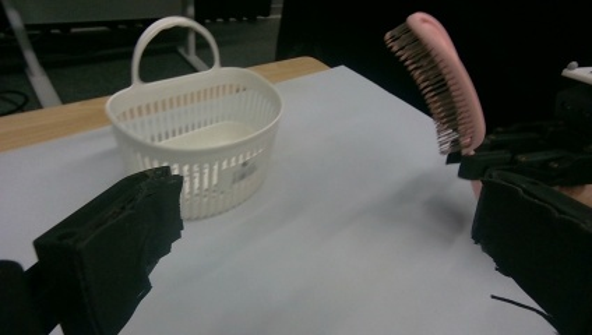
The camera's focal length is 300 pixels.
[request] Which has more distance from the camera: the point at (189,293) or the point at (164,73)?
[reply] The point at (164,73), I'd say.
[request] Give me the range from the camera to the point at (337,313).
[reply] 26.6 centimeters.
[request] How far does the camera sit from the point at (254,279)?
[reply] That's 27.4 centimeters.
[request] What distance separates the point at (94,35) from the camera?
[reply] Its depth is about 185.8 centimeters.
